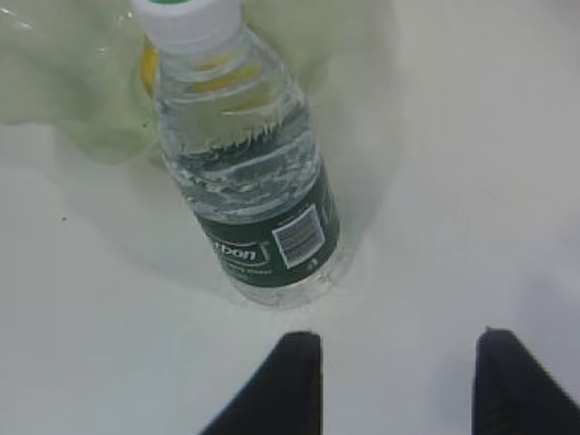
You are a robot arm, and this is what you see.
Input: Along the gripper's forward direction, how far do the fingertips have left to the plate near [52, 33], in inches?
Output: 13.4
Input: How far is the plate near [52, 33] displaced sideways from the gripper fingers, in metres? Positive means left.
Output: 0.199
